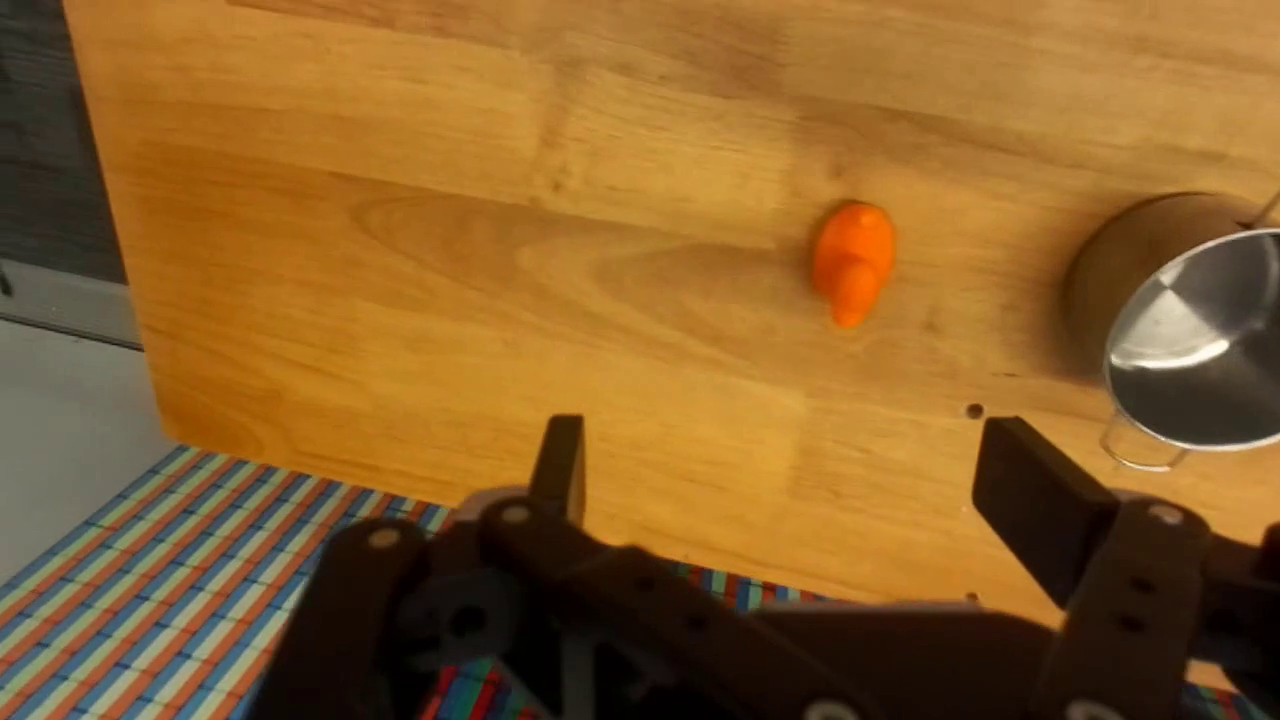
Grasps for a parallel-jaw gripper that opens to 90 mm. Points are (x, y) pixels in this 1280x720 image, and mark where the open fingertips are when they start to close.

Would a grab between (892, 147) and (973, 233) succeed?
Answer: No

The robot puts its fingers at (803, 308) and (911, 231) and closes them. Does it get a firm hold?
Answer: Yes

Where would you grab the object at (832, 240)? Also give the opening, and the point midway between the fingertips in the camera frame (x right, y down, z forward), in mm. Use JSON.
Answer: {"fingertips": [[814, 196], [887, 331]], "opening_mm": 77, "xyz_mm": [99, -46, 346]}

